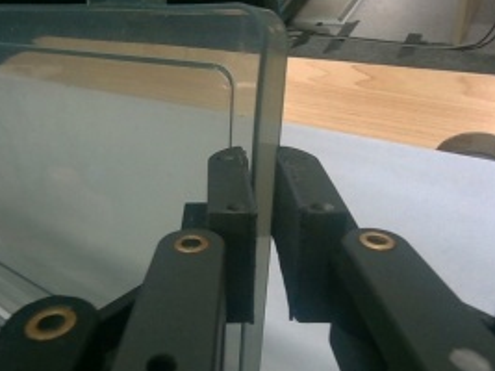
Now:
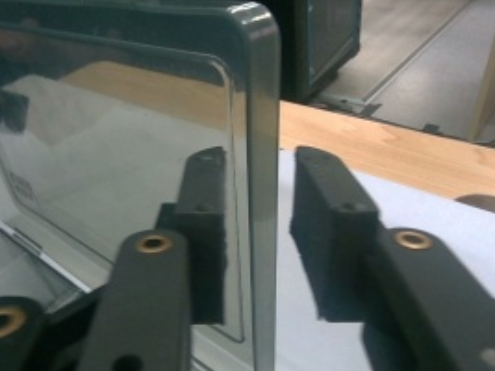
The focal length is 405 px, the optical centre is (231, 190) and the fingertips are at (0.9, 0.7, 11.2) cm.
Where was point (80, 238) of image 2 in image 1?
[34, 278]
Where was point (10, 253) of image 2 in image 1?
out of view
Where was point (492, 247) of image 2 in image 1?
[485, 202]
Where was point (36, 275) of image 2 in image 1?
out of view
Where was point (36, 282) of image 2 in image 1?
out of view
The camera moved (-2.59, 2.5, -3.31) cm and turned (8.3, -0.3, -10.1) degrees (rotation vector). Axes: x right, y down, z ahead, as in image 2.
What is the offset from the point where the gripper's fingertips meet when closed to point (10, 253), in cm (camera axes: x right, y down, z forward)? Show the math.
In image 1: out of view, so can't triangulate
Depth ≈ 23.4 cm
Right of the camera = (x - centre x) · depth / focal length = (10 - 231) · 23.4 / 405 = -12.8 cm
Down from the camera = (y - centre y) · depth / focal length = (253 - 190) · 23.4 / 405 = 3.6 cm
Offset = (right, down, depth) - fingertips = (-12.8, 3.6, 23.4) - (0.9, 0.7, 11.2) = (-13.7, 2.9, 12.2) cm
If I closed now, would that point be between the fingertips? no
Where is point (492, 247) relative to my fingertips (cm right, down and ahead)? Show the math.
In image 1: (485, 202)
Lens distortion: small
Corrected for the turn = (485, 202) rotated by (-8.3, 0.3, 10.1) degrees = (482, 307)
Disparity in y = 307 - 247 = 60 px
Pixels from centre = 307 - 190 = 117 px
Depth = (focal length · move down - pixels from centre · move ahead) / disparity = (405 · 2.5 - 117 · (-3.31)) / 60 = (1012.5 - (-387.27)) / 60 = 1399.77 / 60 = 23.3 cm
Right of the camera ≈ 15.2 cm
Down from the camera ≈ 3.3 cm
Offset = (right, down, depth) - fingertips = (15.2, 3.3, 23.3) - (0.9, 0.7, 11.2) = (14.3, 2.6, 12.1) cm
If I closed now, would that point be between the fingertips? no
